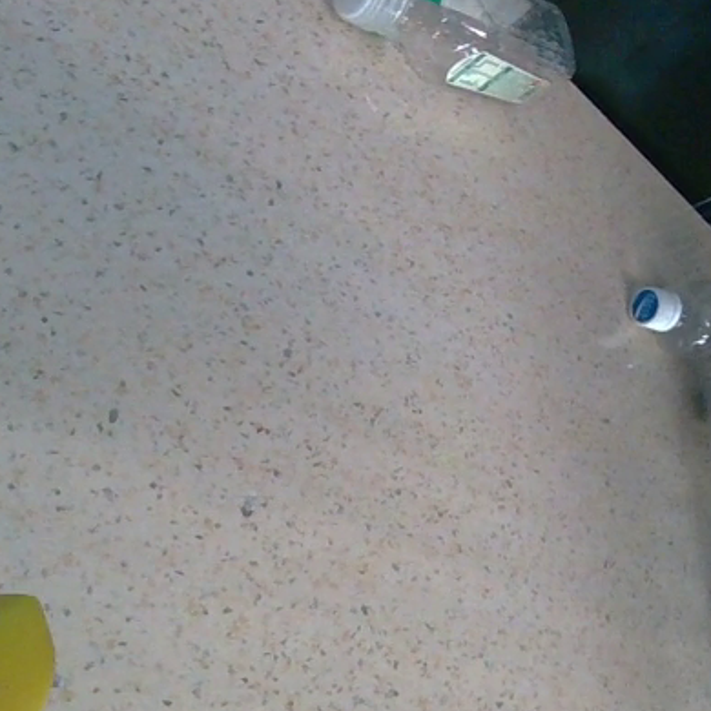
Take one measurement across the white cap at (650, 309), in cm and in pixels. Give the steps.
True size ≈ 3.6 cm
Edge pixels: (629, 309), (680, 309)
Size in the image = 680 − 629 = 51 px
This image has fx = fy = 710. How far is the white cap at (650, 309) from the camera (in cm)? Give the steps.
Distance from the camera = focal length × true size ÷ size in the image = 710 × 3.6 ÷ 51 = 50.1 cm
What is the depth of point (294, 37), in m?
0.372
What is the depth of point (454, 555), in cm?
35.5
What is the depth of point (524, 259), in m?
0.464
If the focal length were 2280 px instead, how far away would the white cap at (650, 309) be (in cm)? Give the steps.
Distance from the camera = focal length × true size ÷ size in the image = 2280 × 3.6 ÷ 51 = 160.9 cm
